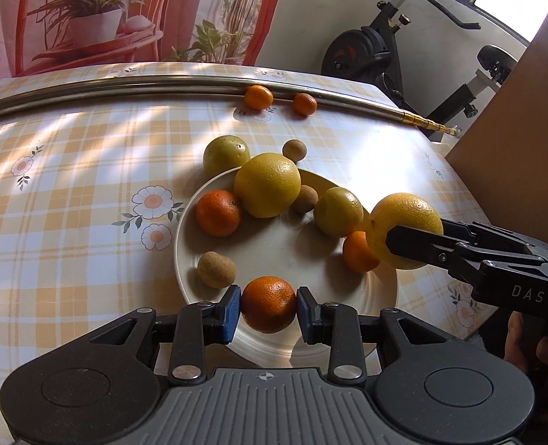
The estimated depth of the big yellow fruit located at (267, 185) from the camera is 9 inches.
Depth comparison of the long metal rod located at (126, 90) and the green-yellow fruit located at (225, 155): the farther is the long metal rod.
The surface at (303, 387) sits 2 inches from the camera.
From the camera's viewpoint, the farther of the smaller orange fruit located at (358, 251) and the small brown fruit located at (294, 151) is the small brown fruit.
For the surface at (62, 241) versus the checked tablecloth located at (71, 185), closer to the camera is the surface at (62, 241).
